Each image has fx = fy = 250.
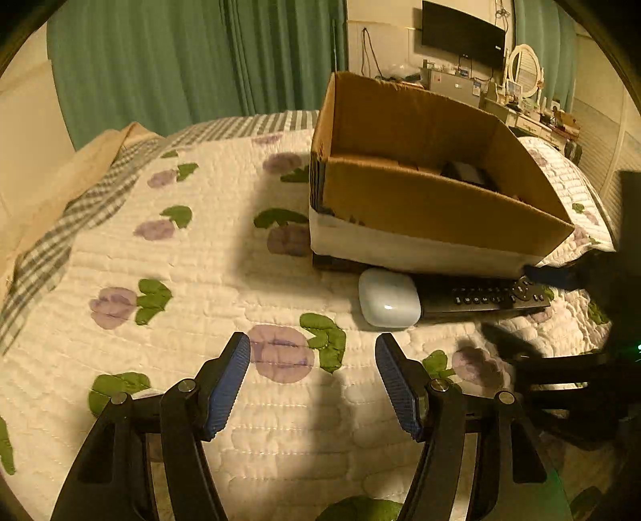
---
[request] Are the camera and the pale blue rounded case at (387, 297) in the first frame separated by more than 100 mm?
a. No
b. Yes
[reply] b
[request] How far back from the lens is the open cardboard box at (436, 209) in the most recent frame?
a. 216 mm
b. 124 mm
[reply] b
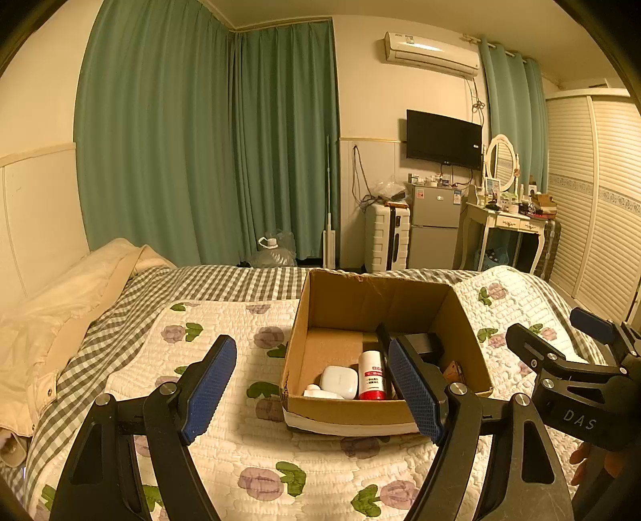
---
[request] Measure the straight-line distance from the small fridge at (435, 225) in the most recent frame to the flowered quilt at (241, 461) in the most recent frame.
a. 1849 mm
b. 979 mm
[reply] a
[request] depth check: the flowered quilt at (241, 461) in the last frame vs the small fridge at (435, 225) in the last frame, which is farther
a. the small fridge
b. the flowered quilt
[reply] a
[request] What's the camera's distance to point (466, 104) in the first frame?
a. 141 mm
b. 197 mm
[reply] b
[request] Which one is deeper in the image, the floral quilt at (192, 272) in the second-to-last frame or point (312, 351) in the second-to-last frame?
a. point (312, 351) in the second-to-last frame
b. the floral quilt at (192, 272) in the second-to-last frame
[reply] b
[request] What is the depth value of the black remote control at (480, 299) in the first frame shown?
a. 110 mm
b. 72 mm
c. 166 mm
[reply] c
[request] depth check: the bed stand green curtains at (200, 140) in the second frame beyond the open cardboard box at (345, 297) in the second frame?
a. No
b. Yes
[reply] b
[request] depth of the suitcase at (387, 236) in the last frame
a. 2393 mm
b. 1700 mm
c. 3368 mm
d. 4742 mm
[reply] b
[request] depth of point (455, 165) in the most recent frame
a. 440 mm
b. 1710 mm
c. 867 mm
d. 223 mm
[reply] b
